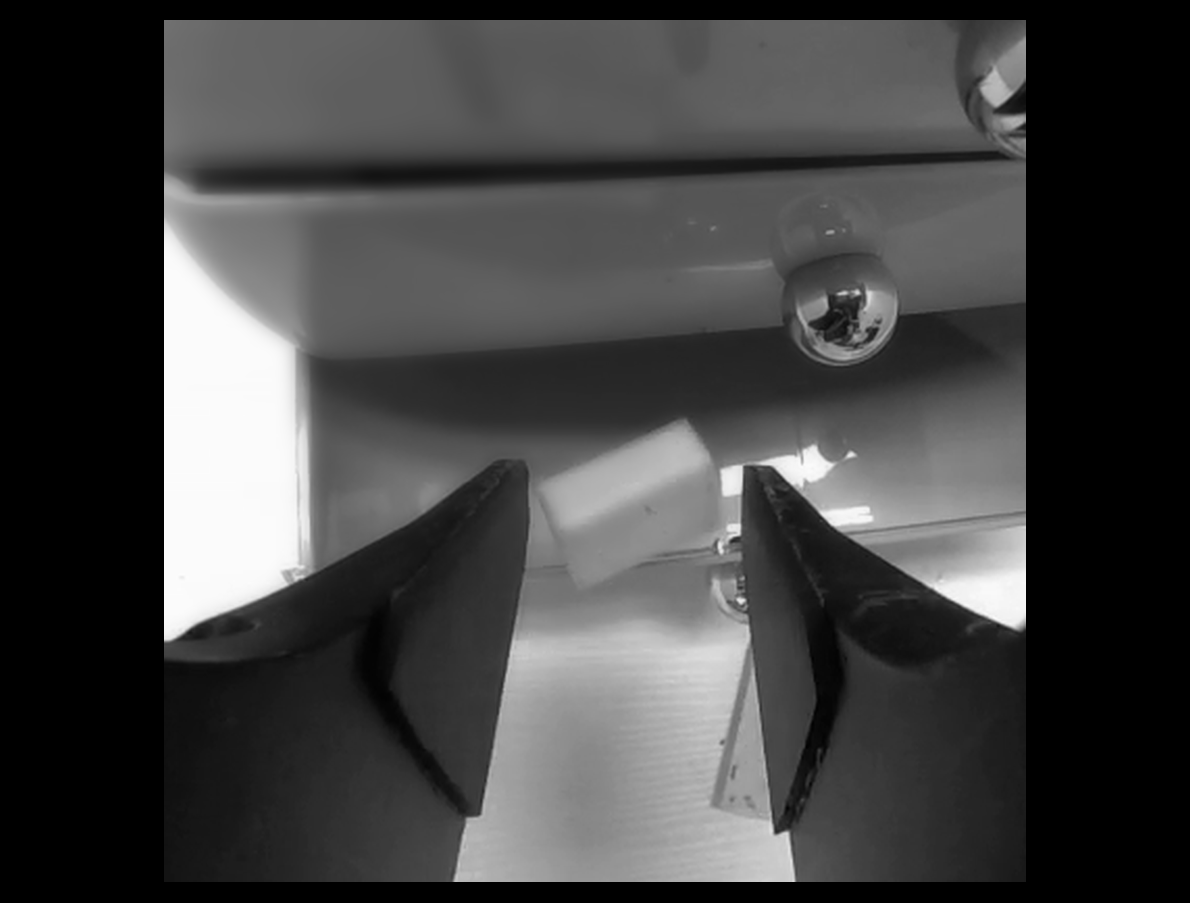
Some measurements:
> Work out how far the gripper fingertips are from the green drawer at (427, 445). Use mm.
59 mm
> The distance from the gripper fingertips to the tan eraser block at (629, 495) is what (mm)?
5 mm
